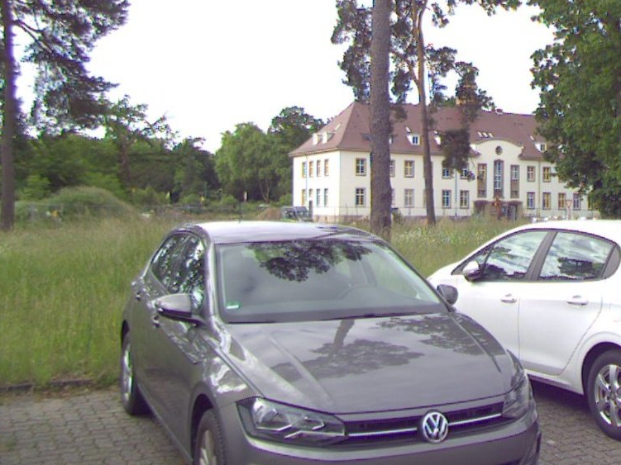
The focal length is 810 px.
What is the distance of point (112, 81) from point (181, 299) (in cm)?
4505

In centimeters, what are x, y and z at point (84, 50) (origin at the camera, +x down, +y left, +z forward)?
(-973, 1221, 4744)

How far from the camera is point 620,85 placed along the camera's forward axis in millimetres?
37323

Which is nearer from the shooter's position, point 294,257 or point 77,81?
point 294,257

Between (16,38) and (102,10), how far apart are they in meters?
4.50

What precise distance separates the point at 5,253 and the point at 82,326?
6.27 metres

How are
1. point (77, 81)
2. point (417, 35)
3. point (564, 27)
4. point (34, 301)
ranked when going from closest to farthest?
1. point (34, 301)
2. point (564, 27)
3. point (77, 81)
4. point (417, 35)

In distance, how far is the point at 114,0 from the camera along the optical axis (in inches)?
1716

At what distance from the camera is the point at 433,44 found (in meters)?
53.7

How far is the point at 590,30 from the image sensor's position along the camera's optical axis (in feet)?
118

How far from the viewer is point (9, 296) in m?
9.62

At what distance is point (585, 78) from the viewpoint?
137 ft

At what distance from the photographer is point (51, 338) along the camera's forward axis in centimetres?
805

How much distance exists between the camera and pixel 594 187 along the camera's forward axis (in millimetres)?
63398

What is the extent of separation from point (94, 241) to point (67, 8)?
3882 cm

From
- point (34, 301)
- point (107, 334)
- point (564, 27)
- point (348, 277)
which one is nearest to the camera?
point (348, 277)

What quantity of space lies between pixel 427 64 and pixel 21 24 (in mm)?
24418

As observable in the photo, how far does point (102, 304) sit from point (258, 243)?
158 inches

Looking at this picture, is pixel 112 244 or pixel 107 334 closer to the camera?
pixel 107 334

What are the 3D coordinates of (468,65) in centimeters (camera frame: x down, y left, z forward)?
(-1047, -1030, 5183)

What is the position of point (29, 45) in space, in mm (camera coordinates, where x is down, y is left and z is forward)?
(-10033, 15268, 48005)

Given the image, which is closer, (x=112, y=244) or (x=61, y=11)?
(x=112, y=244)

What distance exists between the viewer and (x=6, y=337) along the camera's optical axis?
796 centimetres
